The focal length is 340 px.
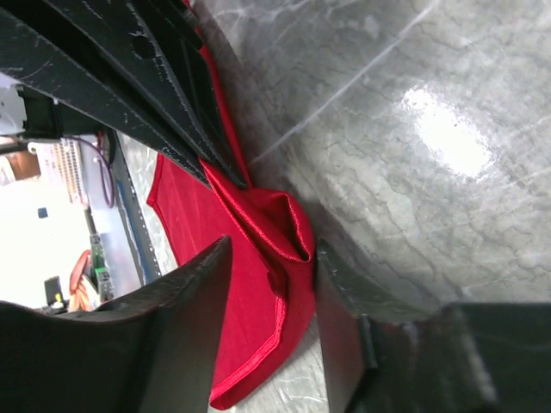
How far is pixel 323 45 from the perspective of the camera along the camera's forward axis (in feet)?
0.474

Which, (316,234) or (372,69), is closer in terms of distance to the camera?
(372,69)

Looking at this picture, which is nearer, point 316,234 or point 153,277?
point 316,234

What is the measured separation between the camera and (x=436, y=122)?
0.357 ft

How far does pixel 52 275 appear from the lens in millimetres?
2375

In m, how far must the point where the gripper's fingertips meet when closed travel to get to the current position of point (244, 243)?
0.075

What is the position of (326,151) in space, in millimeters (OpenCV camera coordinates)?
(20, -24, 153)

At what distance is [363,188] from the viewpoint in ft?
0.453

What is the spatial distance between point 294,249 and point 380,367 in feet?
0.326

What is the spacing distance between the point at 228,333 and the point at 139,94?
0.189 m

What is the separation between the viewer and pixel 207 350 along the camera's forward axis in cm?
9.8

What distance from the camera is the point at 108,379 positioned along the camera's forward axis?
5.1 cm

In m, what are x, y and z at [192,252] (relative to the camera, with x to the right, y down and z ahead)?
(-0.082, 0.044, 0.309)

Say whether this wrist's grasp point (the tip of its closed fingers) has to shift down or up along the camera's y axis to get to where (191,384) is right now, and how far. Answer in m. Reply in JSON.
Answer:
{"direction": "down", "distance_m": 0.026}

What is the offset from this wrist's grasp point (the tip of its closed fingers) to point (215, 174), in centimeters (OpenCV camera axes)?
(-2.6, -3.3, 1.1)

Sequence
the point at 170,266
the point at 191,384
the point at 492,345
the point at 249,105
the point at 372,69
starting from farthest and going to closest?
the point at 170,266 → the point at 249,105 → the point at 372,69 → the point at 191,384 → the point at 492,345

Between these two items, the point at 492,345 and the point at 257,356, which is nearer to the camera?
the point at 492,345

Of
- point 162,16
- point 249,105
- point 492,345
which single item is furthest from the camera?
point 249,105

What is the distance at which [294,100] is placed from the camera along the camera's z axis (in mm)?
166

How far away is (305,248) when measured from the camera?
0.148 meters

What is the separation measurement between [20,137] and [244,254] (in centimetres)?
48.9

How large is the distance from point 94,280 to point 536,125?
3.868ft

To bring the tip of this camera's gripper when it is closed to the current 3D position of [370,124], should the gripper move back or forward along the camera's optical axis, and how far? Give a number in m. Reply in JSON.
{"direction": "back", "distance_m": 0.019}

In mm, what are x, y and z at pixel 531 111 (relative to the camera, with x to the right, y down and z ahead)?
(65, -24, 88)

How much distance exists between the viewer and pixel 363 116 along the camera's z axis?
133 millimetres

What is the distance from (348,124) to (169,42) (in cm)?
9.2

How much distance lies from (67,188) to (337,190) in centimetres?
114.3
